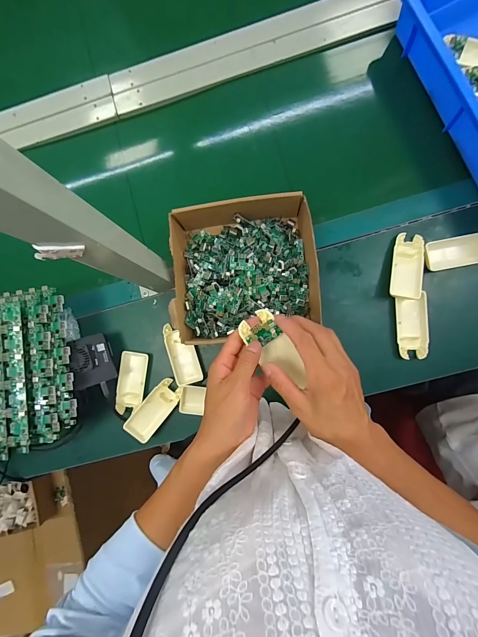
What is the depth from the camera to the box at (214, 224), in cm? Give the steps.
Opposite edges: (173, 272), (319, 272)
Physical size parallel to the image plane ≈ 23.1 cm
Size in the image = 319 − 173 = 146 px
Focal length ≈ 310 px
Distance = focal length × physical size ÷ size in the image = 310 × 23.1 ÷ 146 = 49.0 cm
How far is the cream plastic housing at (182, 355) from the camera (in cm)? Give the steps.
Opposite edges: (167, 323), (184, 386)
Physical size parallel to the image plane ≈ 11.0 cm
Size in the image = √((184 − 167)² + (386 − 323)²) = 65 px
Distance = focal length × physical size ÷ size in the image = 310 × 11.0 ÷ 65 = 52.5 cm
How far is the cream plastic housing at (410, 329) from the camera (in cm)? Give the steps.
Opposite edges: (421, 292), (425, 358)
Physical size parallel to the image plane ≈ 10.4 cm
Size in the image = √((425 − 421)² + (358 − 292)²) = 66 px
Distance = focal length × physical size ÷ size in the image = 310 × 10.4 ÷ 66 = 48.8 cm
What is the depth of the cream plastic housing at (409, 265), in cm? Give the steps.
Opposite edges: (415, 234), (409, 298)
Physical size parallel to the image plane ≈ 10.1 cm
Size in the image = √((415 − 409)² + (298 − 234)²) = 64 px
Distance = focal length × physical size ÷ size in the image = 310 × 10.1 ÷ 64 = 48.9 cm
